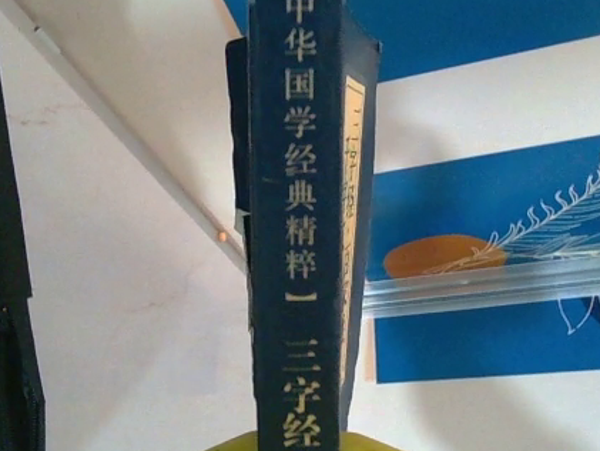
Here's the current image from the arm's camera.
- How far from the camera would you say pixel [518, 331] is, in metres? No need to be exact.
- Approx. 0.75 m.
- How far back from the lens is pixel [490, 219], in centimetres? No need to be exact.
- Approx. 66 cm.
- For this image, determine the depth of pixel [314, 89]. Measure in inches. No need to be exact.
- Approx. 2 in.
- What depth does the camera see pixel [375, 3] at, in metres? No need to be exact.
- Approx. 0.42 m.
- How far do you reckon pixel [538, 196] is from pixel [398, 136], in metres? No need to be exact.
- Approx. 0.19 m.
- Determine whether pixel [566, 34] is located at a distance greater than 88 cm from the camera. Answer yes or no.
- No.
